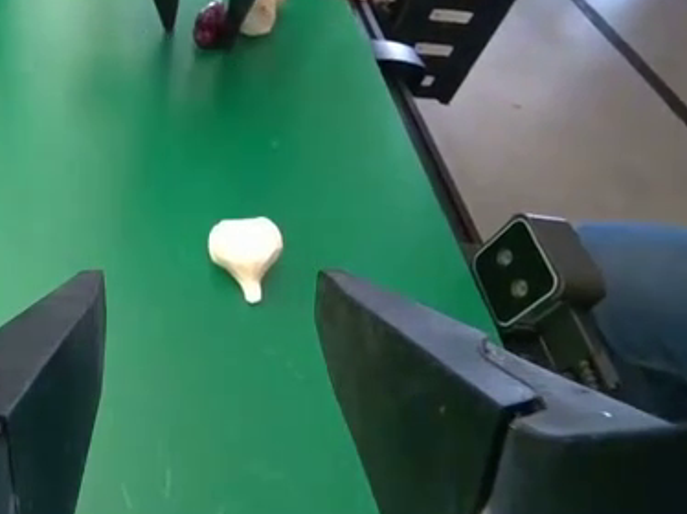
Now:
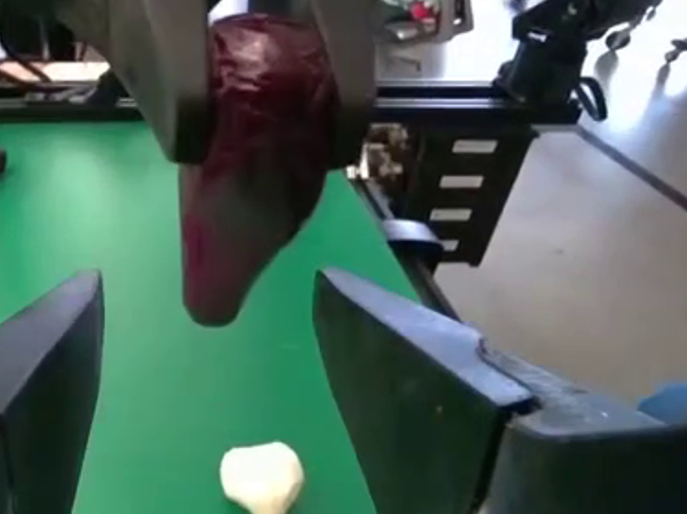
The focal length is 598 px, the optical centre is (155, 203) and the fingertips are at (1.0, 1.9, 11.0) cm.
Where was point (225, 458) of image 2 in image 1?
[214, 228]
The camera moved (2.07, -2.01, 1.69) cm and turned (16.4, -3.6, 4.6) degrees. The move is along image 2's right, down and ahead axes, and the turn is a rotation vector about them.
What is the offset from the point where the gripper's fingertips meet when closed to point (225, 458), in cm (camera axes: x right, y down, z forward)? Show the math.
In image 1: (214, 228)
Lens distortion: small
Without the rotation = (214, 228) rotated by (-16.4, 3.6, -4.6) degrees = (266, 401)
Shift in y = 401 − 458 = -57 px
Pixels from centre = 401 − 203 = 198 px
Depth = (focal length × move down − pixels from centre × move ahead) ÷ shift = (598 × (-2.01) − 198 × 1.69) ÷ (-57) = (-1201.98 − 334.62) ÷ (-57) = -1536.6 ÷ (-57) = 27.0 cm
Right of the camera = (x − centre x) × depth ÷ focal length = (225 − 155) × 27.0 ÷ 598 = 3.2 cm
Down from the camera = (y − centre y) × depth ÷ focal length = (458 − 203) × 27.0 ÷ 598 = 11.5 cm
Offset = (right, down, depth) − fingertips = (3.2, 11.5, 27.0) − (1.0, 1.9, 11.0) = (2.2, 9.6, 16.0) cm
Is that point where the fingertips would close? no
